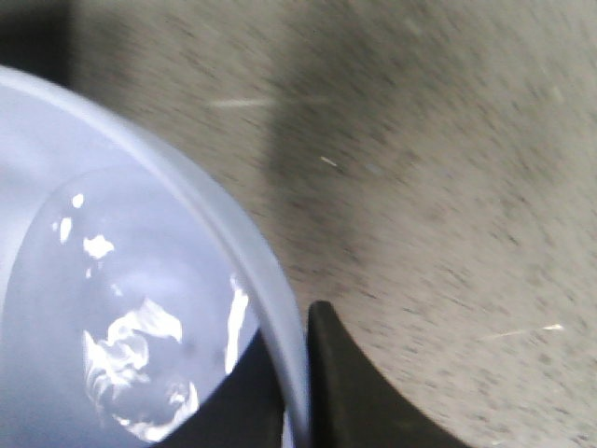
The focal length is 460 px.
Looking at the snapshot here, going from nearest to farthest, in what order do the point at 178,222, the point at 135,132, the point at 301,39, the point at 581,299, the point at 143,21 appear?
the point at 135,132, the point at 178,222, the point at 581,299, the point at 301,39, the point at 143,21

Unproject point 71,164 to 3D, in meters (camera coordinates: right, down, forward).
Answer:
(-0.075, -0.016, 0.150)

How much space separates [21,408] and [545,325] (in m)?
0.196

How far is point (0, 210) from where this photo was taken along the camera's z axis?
15.7cm

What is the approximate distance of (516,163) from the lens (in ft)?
0.614

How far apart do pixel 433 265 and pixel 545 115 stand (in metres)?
0.075

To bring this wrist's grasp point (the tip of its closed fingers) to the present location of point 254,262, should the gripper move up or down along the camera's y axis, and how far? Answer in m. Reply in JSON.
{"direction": "up", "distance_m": 0.021}

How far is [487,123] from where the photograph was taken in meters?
0.191

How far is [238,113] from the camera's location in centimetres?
22.5

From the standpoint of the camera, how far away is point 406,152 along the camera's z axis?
0.657ft

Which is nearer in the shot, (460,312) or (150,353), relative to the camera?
(150,353)

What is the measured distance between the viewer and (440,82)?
7.72 inches

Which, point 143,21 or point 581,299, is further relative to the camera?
point 143,21

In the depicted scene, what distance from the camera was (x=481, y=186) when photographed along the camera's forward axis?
0.627ft

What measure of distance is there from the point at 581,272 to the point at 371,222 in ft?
0.274

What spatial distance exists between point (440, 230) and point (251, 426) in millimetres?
148

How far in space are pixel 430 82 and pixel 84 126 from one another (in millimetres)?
139

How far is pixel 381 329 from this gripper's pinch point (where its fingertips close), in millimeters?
94

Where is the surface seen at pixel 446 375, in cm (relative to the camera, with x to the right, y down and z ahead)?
(6.1, 6.8, 19.5)

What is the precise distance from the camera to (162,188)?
15.3 cm

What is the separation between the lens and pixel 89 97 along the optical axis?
0.838ft

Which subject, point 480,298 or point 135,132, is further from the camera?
point 480,298

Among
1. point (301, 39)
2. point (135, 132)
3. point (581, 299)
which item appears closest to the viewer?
point (135, 132)

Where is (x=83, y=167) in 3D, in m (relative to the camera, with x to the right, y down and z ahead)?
(-0.072, -0.015, 0.152)

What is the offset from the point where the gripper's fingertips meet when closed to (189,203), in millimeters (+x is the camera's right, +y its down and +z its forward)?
(-28, -34, -5)

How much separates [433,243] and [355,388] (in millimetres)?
130

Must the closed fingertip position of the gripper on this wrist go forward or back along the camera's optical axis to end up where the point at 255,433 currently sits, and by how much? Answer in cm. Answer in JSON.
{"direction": "back", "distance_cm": 5.3}
